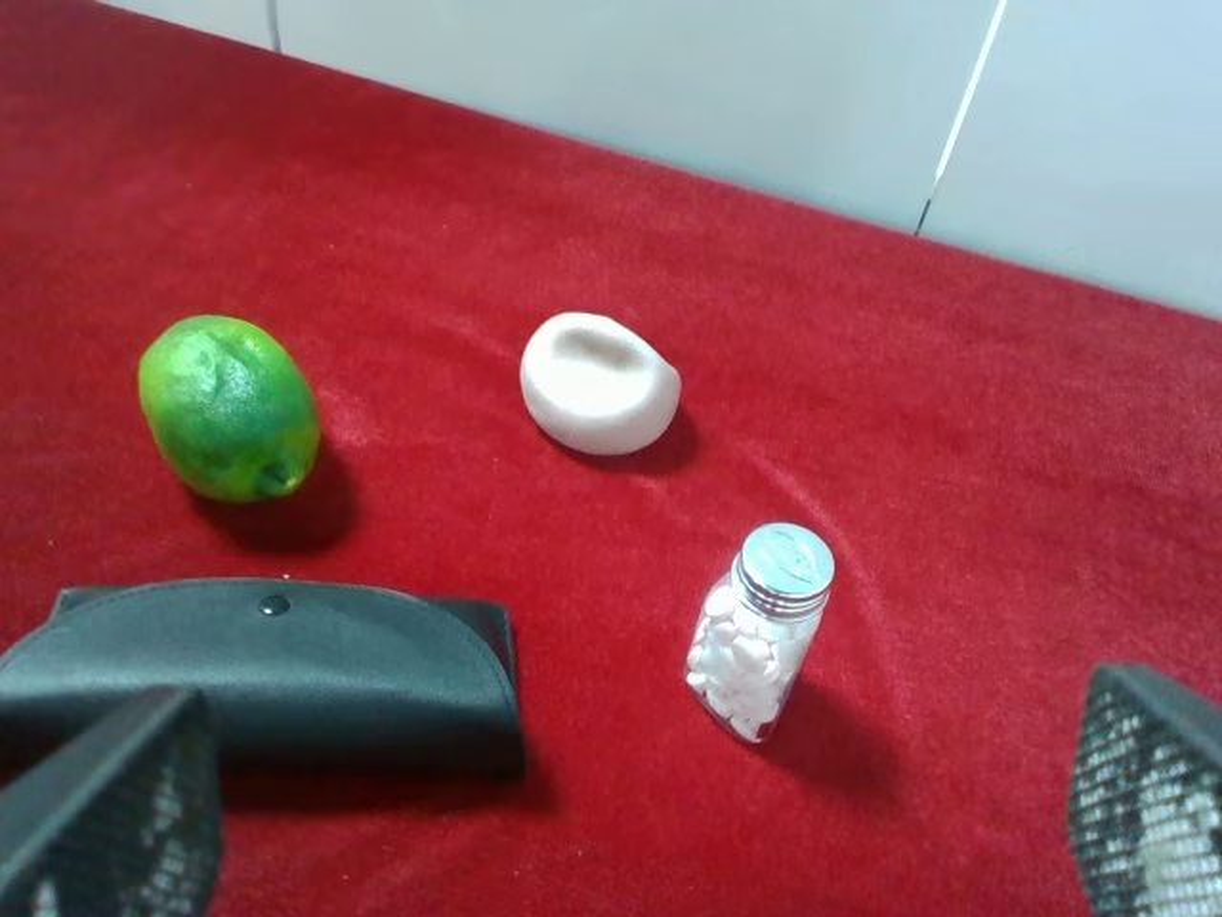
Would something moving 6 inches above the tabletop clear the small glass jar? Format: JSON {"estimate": true}
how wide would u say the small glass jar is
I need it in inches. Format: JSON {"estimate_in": 1.6}
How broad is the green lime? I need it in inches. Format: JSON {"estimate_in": 2.3}
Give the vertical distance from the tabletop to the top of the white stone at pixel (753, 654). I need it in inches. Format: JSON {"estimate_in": 2.2}
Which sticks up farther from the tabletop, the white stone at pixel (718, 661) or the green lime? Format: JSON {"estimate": "green lime"}
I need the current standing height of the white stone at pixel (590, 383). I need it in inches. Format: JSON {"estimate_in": 1.8}
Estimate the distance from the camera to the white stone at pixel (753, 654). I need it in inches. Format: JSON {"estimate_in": 15.5}
